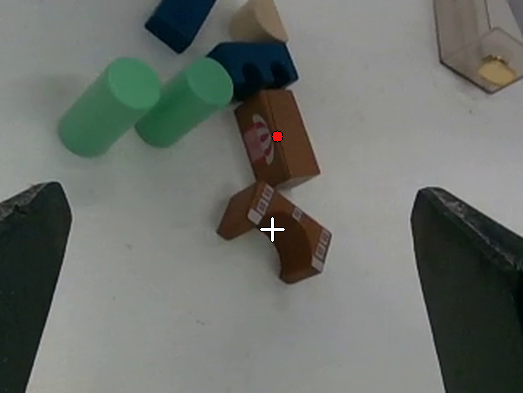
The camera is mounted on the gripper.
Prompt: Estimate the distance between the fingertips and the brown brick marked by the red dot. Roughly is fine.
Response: 243 mm

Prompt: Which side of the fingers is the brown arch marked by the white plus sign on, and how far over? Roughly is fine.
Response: 12 mm to the right

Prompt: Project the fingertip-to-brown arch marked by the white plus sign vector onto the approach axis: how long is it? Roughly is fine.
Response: 114 mm

